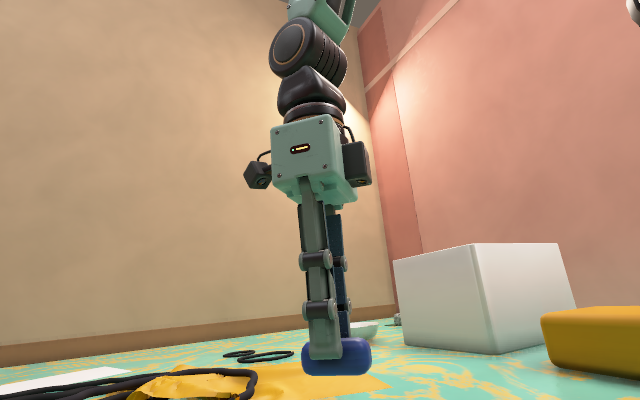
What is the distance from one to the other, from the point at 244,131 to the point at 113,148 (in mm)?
695

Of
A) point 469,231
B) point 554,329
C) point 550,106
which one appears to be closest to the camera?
point 554,329

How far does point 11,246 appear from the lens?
137.3 centimetres

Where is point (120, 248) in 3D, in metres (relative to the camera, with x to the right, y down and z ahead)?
(-0.929, 0.226, 1.546)

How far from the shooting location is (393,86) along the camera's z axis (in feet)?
7.494

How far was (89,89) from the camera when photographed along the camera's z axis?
169.0 centimetres

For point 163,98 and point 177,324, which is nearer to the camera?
point 177,324

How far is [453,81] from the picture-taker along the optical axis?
71.96 inches

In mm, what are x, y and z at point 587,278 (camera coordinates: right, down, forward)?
(983, 289, 1220)

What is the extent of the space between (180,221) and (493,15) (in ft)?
6.132

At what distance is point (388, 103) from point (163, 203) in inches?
62.37

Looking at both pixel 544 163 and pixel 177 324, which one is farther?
pixel 177 324

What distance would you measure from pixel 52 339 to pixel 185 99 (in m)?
1.311

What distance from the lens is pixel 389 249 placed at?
222.2cm

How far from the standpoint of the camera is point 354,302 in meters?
2.013

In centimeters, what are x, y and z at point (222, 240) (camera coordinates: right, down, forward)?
(-51.9, 21.6, 176.7)

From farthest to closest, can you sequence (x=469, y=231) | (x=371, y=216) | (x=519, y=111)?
(x=371, y=216), (x=469, y=231), (x=519, y=111)

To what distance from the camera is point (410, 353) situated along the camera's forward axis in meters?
0.819

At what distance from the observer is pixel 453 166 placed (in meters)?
1.794

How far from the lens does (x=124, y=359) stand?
3.892 ft

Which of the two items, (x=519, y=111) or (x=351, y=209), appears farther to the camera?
(x=351, y=209)

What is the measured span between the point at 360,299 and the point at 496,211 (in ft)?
3.073

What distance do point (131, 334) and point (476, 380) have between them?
1.459m
